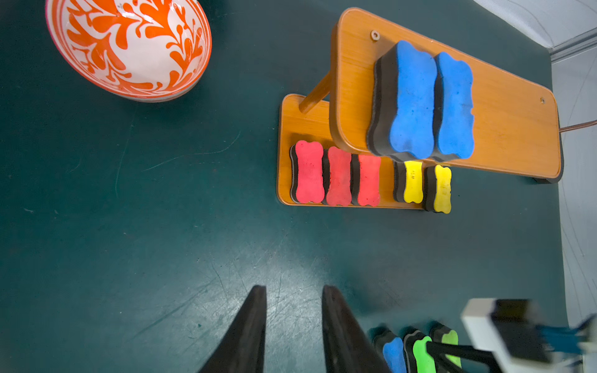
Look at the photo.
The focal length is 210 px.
**Question:** Is the patterned bowl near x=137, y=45 still farther away than 100 millimeters along the line the tool tip is pointing?
**Answer:** yes

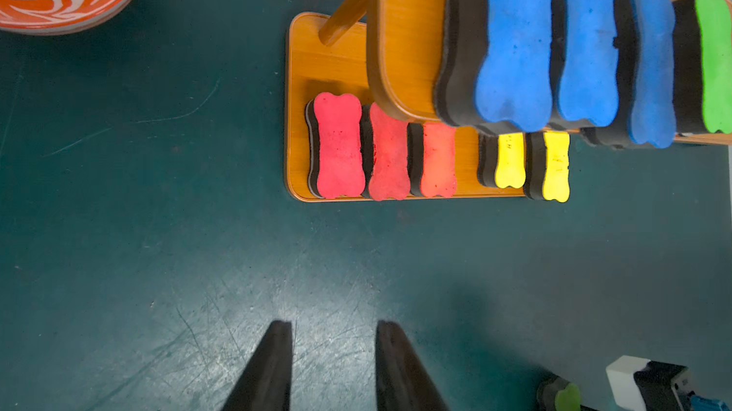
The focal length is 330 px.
**Question:** Is the red eraser near x=332, y=114 still farther away than 100 millimeters along the line the tool tip is pointing?
**Answer:** yes

